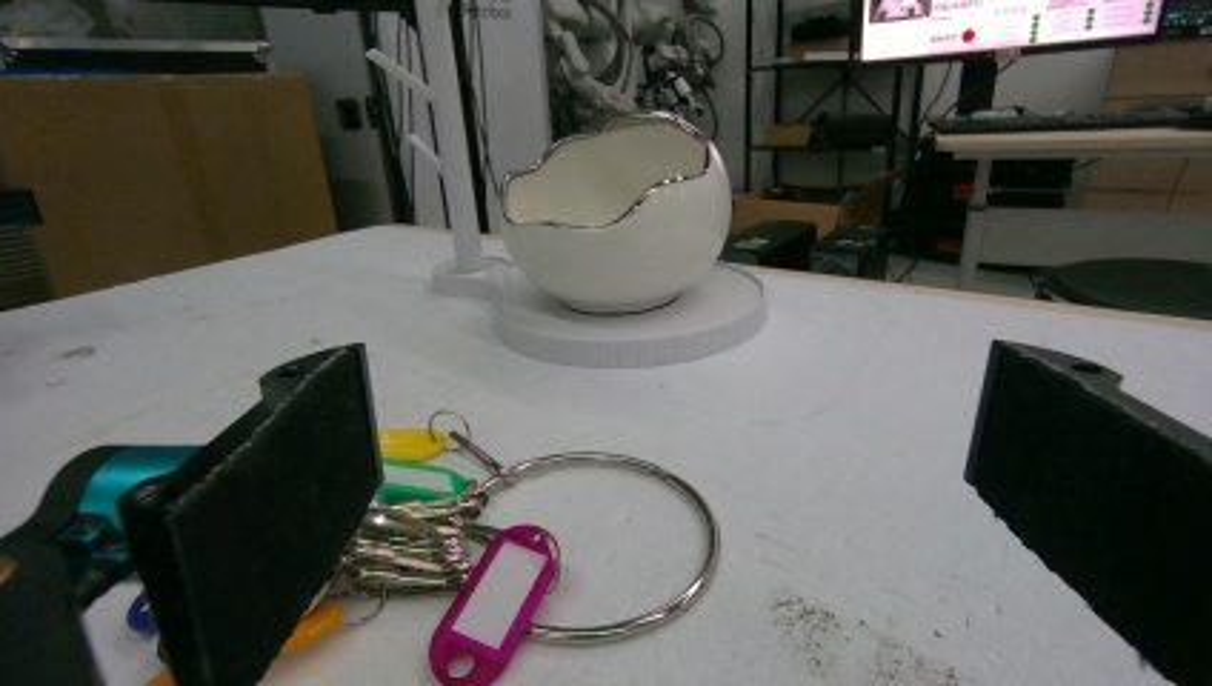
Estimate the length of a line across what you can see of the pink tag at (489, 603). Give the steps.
True span ≈ 2.1 cm
Endpoints: (465, 588), (528, 627)
Span in pixels = √((528 - 465)² + (627 - 588)²) = 74 px
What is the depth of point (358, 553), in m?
0.185
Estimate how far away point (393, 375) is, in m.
0.331
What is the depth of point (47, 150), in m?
1.437
